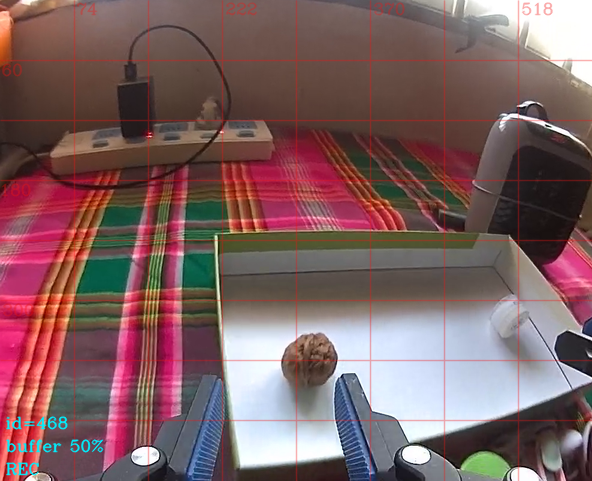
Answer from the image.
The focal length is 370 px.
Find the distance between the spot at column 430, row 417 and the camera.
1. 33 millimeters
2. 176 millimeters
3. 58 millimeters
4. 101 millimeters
2
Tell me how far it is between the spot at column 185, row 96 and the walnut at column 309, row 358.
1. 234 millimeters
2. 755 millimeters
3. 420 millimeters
3
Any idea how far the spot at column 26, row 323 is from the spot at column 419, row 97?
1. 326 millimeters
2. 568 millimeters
2
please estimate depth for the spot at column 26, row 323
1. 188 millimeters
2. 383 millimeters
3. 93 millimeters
1
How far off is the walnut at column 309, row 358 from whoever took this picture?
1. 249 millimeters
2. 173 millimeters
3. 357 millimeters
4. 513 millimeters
2
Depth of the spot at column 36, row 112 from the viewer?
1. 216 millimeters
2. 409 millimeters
2
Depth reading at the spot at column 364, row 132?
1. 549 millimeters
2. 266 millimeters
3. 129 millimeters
1
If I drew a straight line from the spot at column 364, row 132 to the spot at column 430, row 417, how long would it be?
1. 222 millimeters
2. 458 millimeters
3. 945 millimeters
2
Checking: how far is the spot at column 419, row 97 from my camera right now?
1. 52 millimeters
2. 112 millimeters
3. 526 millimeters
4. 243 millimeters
3
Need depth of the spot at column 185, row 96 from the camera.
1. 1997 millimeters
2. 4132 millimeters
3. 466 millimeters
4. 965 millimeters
3
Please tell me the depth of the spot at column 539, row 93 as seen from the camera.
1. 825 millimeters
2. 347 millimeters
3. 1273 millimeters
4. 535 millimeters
4
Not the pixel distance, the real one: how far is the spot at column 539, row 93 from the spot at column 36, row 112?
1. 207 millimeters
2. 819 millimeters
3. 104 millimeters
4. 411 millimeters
2
